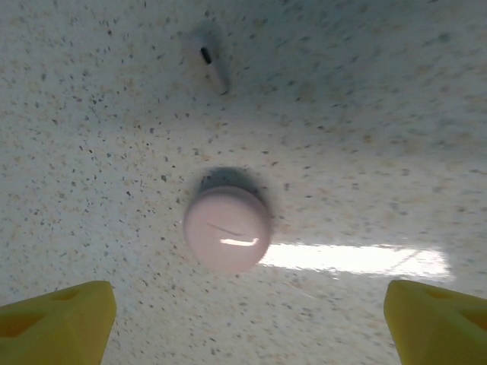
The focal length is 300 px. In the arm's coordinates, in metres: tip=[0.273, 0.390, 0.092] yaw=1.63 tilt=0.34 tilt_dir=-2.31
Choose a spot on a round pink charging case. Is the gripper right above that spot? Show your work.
Round pink charging case: pixel (227, 229)
Going straight down, the gripper lands at: (281, 217)
Offset right in the image ≈ -0.025 m
Offset up in the image ≈ -0.002 m
Image right, in the arm's axes = (cos(yaw), sin(yaw)) = (cos(1.63), sin(1.63)) = (-0.059, 0.998)
Image up, in the arm's axes = (-sin(yaw), cos(yaw)) = (-0.998, -0.059)
Move = offset right × image right + offset up × image up = -0.025 × (-0.059, 0.998) + (-0.002) × (-0.998, -0.059) = (0.003, -0.025) m
Target = tip + move = (0.273, 0.390) + (0.003, -0.025) = (0.276, 0.365) m
Distance to move = √(0.003² + (-0.025)²) = 0.025 m
Lined up (within 0.02 m)? 0.025 ≥ 0.02, so no
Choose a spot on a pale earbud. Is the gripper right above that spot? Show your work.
Pale earbud: pixel (207, 64)
Going straight down, the gripper lands at: (281, 217)
Offset right in the image ≈ -0.034 m
Offset up in the image ≈ 0.080 m
Image right, in the arm's axes = (cos(yaw), sin(yaw)) = (cos(1.63), sin(1.63)) = (-0.059, 0.998)
Image up, in the arm's axes = (-sin(yaw), cos(yaw)) = (-0.998, -0.059)
Move = offset right × image right + offset up × image up = -0.034 × (-0.059, 0.998) + 0.080 × (-0.998, -0.059) = (-0.078, -0.039) m
Target = tip + move = (0.273, 0.390) + (-0.078, -0.039) = (0.195, 0.351) m
Distance to move = √((-0.078)² + (-0.039)²) = 0.087 m
Lined up (within 0.02 m)? 0.087 ≥ 0.02, so no
